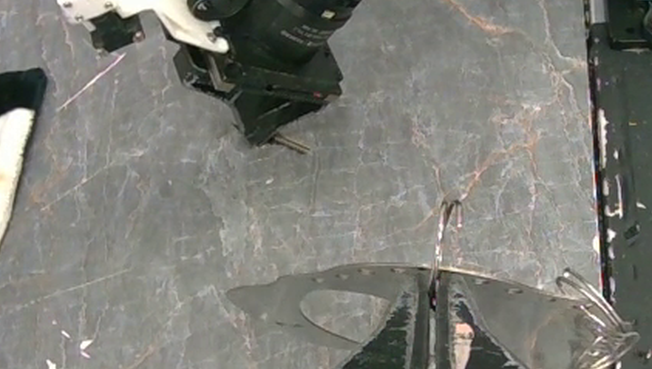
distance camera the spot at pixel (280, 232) approx. 0.461 meters
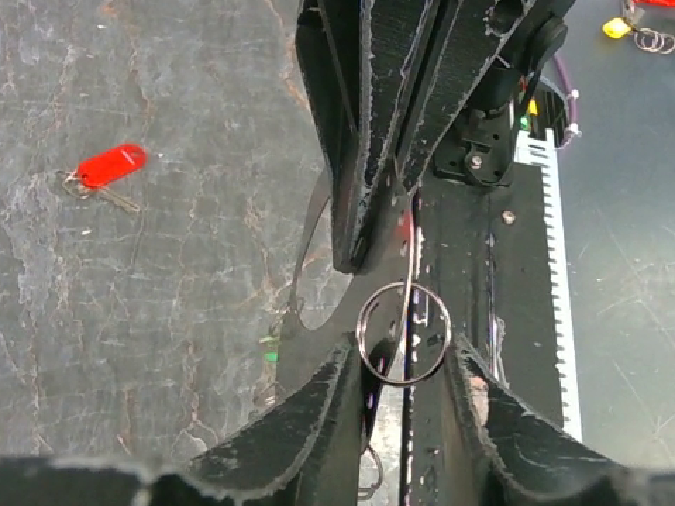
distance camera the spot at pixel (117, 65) approx. 0.499 meters
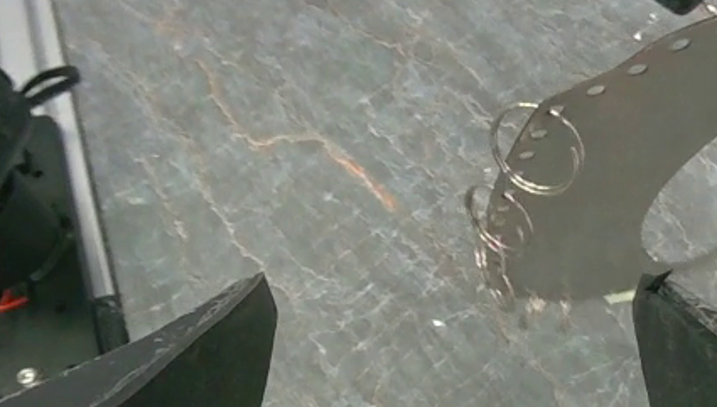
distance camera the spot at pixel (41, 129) approx. 0.506 meters
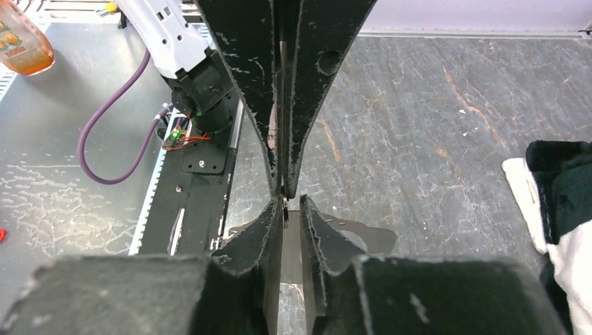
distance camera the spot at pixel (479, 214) approx. 0.437 meters
